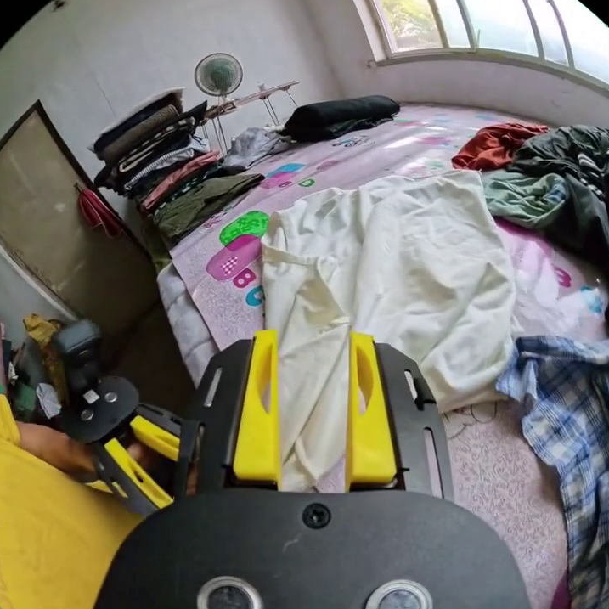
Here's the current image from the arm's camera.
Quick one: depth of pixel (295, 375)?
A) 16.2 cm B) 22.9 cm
B
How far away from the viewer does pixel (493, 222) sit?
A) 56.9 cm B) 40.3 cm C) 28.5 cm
C
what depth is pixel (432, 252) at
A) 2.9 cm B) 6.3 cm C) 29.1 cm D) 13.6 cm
C
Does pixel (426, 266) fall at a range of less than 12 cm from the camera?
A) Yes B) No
B
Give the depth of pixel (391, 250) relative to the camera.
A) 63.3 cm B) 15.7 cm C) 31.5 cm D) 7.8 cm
C
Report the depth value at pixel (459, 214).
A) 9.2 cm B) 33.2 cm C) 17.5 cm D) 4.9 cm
B
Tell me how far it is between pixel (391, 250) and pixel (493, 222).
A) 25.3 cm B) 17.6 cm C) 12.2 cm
B
